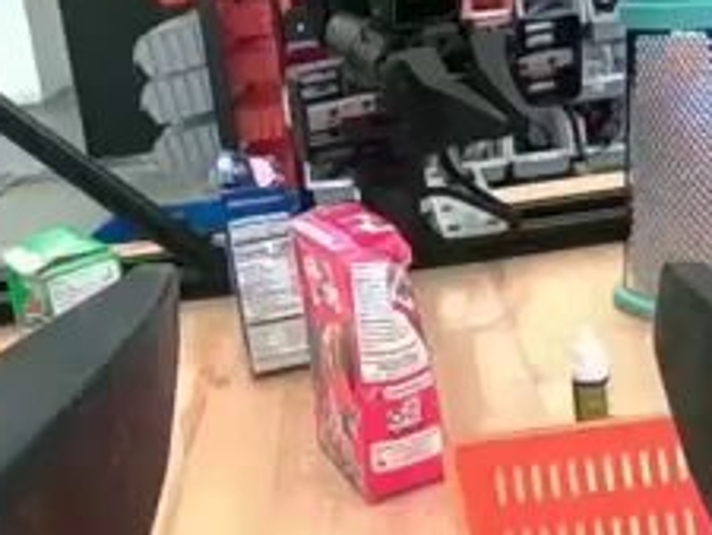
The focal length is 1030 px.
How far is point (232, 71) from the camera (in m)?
2.915
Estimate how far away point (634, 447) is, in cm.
39.1
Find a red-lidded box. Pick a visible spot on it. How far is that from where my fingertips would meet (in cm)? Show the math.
Where the fingertips would meet: at (416, 301), depth ≈ 10.9 cm
Red-lidded box: at (368, 349), depth ≈ 45.5 cm
Forward = object depth - fingertip depth = 45.5 - 10.9 = 34.6 cm
Right of the fingertips ≈ 1.3 cm
Down from the fingertips ≈ 8.0 cm
Total distance = √(forward² + right² + down²) = √(34.6² + 1.3² + 8.0²) = 35.5 cm
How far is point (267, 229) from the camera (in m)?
0.603
